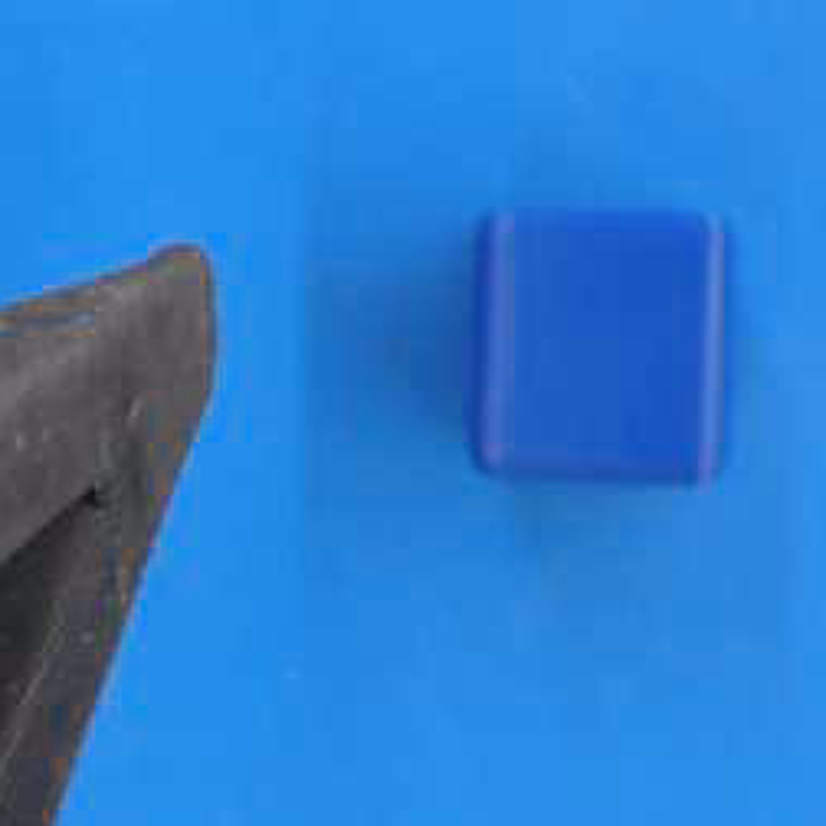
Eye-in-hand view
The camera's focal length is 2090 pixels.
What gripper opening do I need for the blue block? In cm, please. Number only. 3.7
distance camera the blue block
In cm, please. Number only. 31.2
